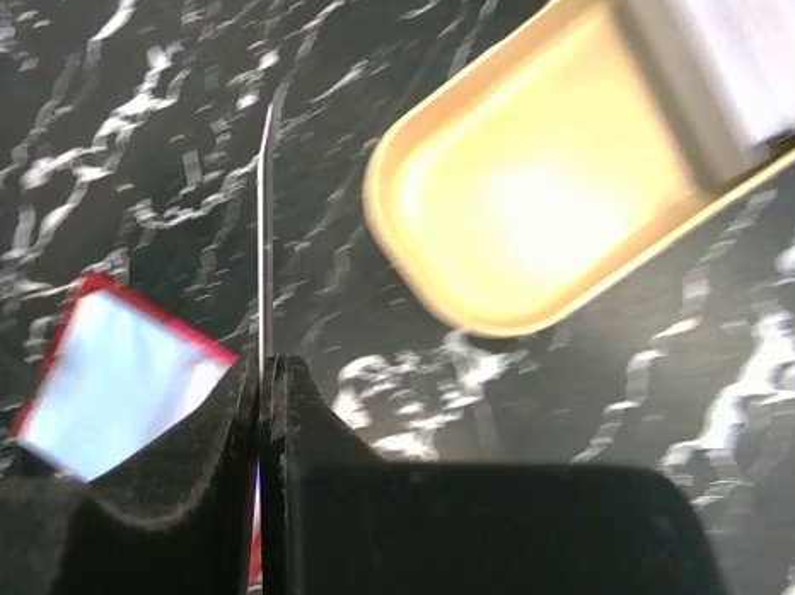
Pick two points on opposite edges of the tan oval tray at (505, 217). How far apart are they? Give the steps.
Physical size: about 10.9 cm
Opposite edges: (512, 37), (659, 250)
Size in the image = sqrt((659 - 512)^2 + (250 - 37)^2) = 259 px
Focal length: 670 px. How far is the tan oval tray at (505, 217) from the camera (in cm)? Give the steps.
Distance = focal length * physical size / size in the image = 670 * 10.9 / 259 = 28.2 cm
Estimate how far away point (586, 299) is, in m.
0.283
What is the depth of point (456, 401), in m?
0.307
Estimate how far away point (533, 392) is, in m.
0.297
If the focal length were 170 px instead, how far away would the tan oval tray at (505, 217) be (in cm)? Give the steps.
Distance = focal length * physical size / size in the image = 170 * 10.9 / 259 = 7.2 cm
